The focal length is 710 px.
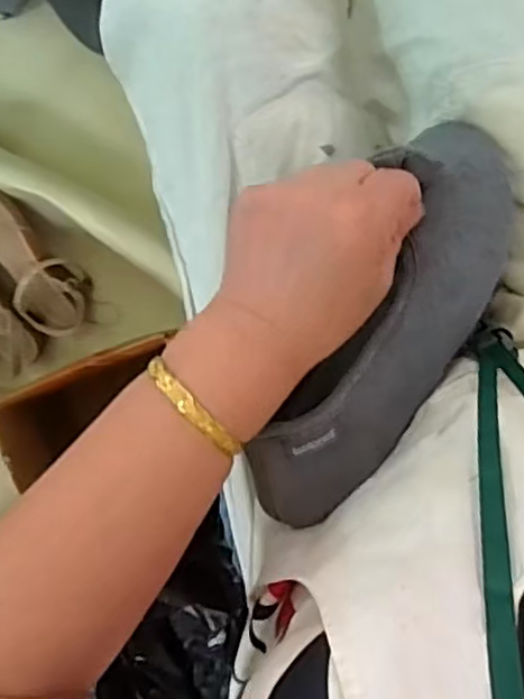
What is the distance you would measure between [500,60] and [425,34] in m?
0.054

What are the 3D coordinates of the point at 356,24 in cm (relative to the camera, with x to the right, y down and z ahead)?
(6.9, -23.7, 49.0)

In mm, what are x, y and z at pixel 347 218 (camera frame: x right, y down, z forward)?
(39, -59, 311)

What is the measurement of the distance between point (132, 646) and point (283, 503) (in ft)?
1.175

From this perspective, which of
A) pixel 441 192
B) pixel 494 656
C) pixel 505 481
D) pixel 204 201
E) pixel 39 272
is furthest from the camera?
pixel 39 272

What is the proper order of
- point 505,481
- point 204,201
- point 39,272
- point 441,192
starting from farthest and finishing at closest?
point 39,272, point 204,201, point 441,192, point 505,481

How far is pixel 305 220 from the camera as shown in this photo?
1.035 feet

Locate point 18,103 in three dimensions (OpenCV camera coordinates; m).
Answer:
(-0.307, -0.316, 0.909)

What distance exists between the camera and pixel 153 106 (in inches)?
17.68

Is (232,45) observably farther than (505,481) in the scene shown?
Yes

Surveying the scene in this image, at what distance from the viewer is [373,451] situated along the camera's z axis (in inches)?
14.99

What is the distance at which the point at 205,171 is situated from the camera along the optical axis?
0.423 metres

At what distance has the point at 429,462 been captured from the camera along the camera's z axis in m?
0.329

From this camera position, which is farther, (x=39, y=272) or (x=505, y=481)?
(x=39, y=272)

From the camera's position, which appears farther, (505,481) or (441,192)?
(441,192)

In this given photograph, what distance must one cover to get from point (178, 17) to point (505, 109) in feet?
0.661

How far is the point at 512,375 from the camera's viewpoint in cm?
34.9

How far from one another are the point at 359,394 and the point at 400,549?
0.327 ft

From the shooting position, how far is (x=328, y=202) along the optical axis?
0.314 m

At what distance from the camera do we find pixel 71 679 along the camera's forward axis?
320mm

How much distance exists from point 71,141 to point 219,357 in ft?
2.212

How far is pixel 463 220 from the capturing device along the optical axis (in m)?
0.374

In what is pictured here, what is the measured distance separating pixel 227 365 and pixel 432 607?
135 mm
